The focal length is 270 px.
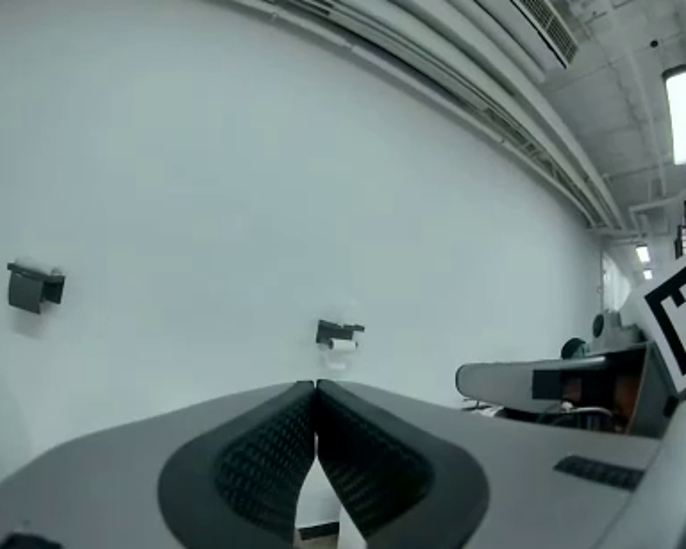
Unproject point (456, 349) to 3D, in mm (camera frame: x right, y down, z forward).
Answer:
(637, 425, 1476)

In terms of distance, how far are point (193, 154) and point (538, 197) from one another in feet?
8.689

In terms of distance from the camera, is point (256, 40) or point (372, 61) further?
point (372, 61)

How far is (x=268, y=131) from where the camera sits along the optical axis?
3.238 ft

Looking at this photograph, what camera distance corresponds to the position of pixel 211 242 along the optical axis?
0.882 metres

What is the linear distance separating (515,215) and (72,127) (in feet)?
8.548

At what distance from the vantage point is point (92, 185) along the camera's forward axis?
0.667 metres

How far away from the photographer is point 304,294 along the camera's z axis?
105.2 centimetres

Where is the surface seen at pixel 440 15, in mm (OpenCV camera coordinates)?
(492, -1176, 909)

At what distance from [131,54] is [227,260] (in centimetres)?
97.4

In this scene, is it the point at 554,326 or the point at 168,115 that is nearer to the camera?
the point at 168,115

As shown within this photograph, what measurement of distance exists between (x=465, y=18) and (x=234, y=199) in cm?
136.9

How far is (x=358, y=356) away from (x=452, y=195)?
105.3 cm

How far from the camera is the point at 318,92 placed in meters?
1.106

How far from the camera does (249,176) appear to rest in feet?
3.108

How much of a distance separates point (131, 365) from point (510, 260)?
219.5 cm

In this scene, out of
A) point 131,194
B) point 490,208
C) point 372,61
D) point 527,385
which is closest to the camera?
point 527,385

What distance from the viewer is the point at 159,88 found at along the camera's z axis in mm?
763

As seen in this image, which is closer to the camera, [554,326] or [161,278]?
[161,278]

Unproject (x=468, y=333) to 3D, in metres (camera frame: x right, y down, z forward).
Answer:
(0.735, 0.350, 1.532)

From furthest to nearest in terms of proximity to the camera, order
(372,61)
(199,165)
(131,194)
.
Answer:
(372,61)
(199,165)
(131,194)

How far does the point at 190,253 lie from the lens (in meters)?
0.846

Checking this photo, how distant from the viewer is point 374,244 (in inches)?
48.02
